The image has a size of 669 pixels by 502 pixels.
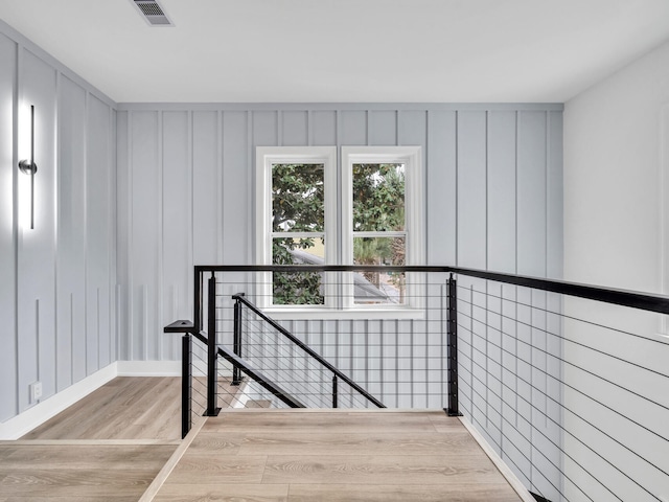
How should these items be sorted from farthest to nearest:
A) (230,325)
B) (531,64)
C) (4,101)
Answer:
(230,325) → (531,64) → (4,101)

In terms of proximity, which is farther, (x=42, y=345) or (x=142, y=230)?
(x=142, y=230)

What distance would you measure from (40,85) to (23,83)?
0.60 ft

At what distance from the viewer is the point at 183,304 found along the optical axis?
3869mm

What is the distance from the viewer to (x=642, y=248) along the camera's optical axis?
9.97 ft

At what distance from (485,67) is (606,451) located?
3259 millimetres

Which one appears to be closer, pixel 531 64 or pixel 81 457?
pixel 81 457

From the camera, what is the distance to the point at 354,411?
2342 millimetres

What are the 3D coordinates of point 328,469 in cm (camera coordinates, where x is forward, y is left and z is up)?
(177, 3, -96)

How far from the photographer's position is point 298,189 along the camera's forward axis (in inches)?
157

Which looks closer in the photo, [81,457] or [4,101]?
[81,457]

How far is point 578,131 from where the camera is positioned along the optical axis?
12.2 ft

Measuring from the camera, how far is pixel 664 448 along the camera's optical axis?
2682 millimetres

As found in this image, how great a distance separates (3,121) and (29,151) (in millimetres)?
241

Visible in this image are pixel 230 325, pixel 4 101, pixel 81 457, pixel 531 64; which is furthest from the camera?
pixel 230 325

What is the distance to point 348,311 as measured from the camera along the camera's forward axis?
152 inches

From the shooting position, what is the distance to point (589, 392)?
11.8 feet

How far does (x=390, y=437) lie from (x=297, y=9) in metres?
2.48

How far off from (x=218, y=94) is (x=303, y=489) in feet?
10.7

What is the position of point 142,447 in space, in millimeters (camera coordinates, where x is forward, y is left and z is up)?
(2139, 1022, -1044)

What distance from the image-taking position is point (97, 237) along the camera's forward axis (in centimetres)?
356

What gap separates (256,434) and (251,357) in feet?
5.77

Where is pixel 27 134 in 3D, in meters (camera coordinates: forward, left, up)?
(2.70, 2.06, 0.78)
